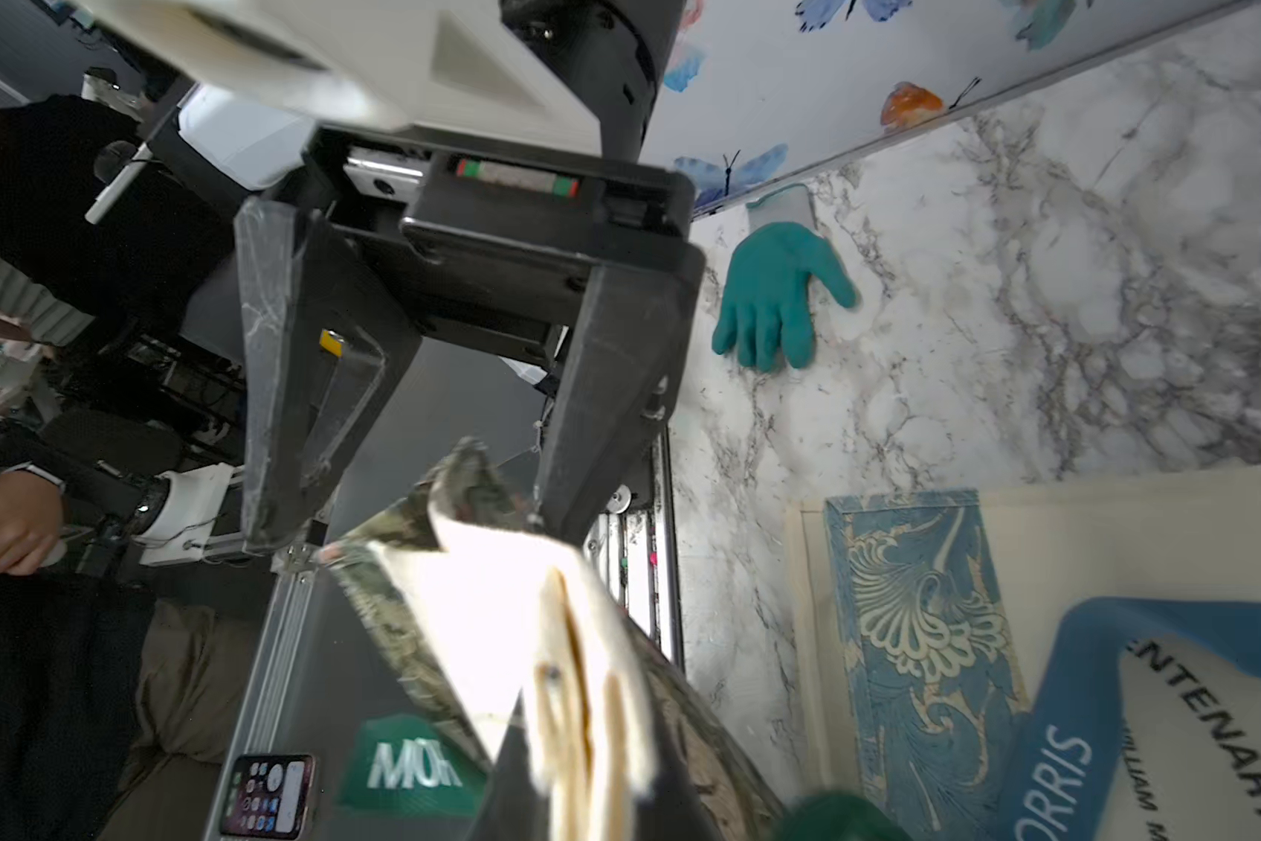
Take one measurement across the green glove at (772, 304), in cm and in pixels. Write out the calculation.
Physical span: about 14.3 cm
Endpoints: (737, 350), (824, 239)
Span in the image = sqrt((824 - 737)^2 + (350 - 239)^2) = 141 px
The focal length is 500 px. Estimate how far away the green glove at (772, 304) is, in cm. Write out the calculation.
Distance = focal length * physical span / span in the image = 500 * 14.3 / 141 = 50.7 cm
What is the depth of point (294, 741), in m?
0.590
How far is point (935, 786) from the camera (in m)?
0.309
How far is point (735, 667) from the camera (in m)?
0.406
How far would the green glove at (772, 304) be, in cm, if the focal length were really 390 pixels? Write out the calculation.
Distance = focal length * physical span / span in the image = 390 * 14.3 / 141 = 39.6 cm
